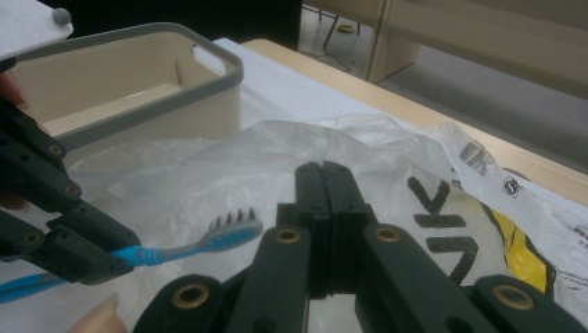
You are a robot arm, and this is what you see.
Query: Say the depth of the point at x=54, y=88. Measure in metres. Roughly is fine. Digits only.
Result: 0.37
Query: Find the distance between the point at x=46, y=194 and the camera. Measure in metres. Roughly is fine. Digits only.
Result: 0.15
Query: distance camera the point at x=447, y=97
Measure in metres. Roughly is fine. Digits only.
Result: 1.88
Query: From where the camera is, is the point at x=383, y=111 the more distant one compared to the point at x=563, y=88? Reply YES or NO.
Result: NO.
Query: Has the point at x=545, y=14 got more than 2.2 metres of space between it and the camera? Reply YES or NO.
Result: NO.
